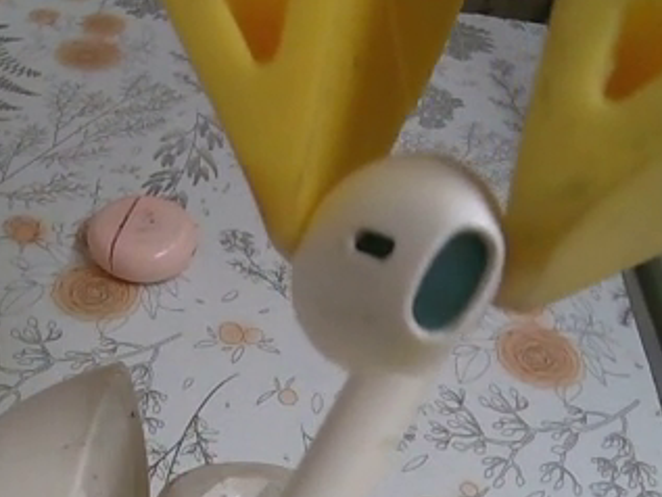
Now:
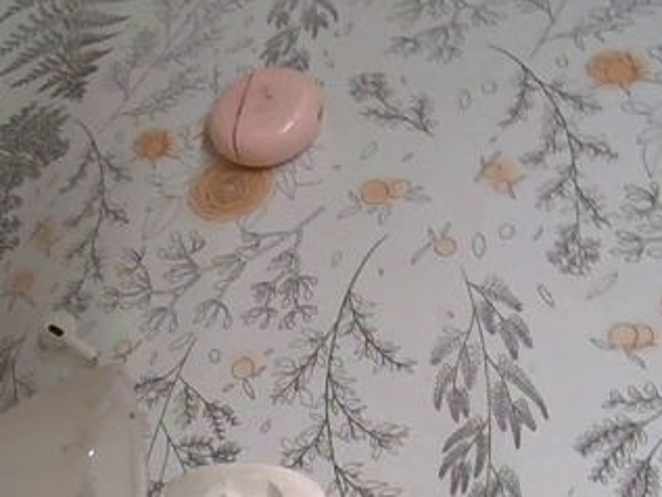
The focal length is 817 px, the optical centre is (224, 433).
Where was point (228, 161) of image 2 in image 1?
[98, 267]
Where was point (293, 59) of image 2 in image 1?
[173, 197]
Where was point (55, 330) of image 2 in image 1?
out of view
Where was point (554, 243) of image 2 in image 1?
hidden
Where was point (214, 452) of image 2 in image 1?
out of view
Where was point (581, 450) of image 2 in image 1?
out of view
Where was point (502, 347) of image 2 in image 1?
out of view
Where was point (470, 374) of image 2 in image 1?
out of view
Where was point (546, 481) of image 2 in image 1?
out of view
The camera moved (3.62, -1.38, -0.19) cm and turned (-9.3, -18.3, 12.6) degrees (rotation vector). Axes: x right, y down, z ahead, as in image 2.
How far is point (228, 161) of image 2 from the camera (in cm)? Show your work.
Same point in image 1: (98, 267)
Lens distortion: small
Corrected for the turn = (98, 267) rotated by (9.3, 18.3, -12.6) degrees = (310, 128)
Shift in x = 310 - 228 = 82 px
Pixels from centre = 310 - 224 = 86 px
Depth = (focal length * move right - pixels from centre * move ahead) / shift = (817 * 3.62 - 86 * (-0.19)) / 82 = (2957.54 - (-16.34)) / 82 = 2973.88 / 82 = 36.3 cm
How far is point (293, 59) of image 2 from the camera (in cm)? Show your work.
Same point in image 1: (173, 197)
Lens distortion: small
Corrected for the turn = (173, 197) rotated by (9.3, 18.3, -12.6) degrees = (371, 26)
Shift in x = 371 - 293 = 78 px
Pixels from centre = 371 - 224 = 147 px
Depth = (focal length * move right - pixels from centre * move ahead) / shift = (817 * 3.62 - 147 * (-0.19)) / 78 = (2957.54 - (-27.93)) / 78 = 2985.47 / 78 = 38.3 cm
